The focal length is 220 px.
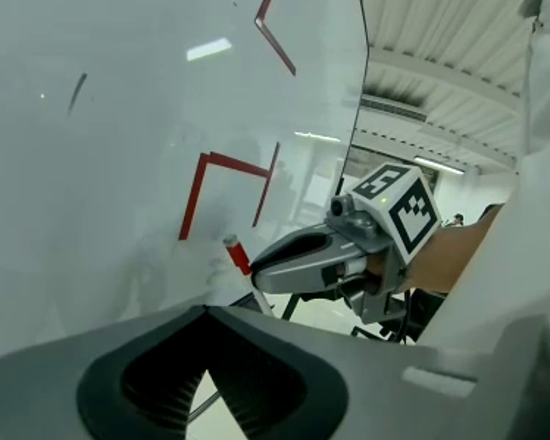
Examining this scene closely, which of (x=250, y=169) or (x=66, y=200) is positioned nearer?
(x=66, y=200)

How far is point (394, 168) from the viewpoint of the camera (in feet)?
0.772

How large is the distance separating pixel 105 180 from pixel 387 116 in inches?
166.43

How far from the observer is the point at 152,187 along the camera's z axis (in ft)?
0.453

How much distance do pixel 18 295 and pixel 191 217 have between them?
14.6cm

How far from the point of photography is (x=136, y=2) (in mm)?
75

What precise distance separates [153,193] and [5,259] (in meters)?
0.105

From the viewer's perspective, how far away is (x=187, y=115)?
144 millimetres

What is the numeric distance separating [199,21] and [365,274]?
272 millimetres

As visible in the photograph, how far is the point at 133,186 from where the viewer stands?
12.3cm

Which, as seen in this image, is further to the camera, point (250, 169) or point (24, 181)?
point (250, 169)

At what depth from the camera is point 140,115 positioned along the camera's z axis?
0.110 meters

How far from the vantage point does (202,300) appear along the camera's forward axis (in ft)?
0.860

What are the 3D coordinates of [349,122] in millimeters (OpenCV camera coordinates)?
(269, -326, 748)

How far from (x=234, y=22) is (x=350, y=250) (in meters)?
0.228

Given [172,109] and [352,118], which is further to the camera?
[352,118]

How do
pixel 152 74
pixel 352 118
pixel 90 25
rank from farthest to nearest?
pixel 352 118 → pixel 152 74 → pixel 90 25

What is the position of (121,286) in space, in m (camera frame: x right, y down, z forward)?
(-0.115, 0.055, 0.141)

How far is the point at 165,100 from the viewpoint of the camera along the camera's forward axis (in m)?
0.122

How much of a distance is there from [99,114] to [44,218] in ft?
0.218

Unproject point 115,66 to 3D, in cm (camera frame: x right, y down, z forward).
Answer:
(-8.2, -8.5, 8.3)

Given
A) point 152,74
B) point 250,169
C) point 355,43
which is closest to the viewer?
point 152,74

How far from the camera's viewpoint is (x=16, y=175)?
57mm
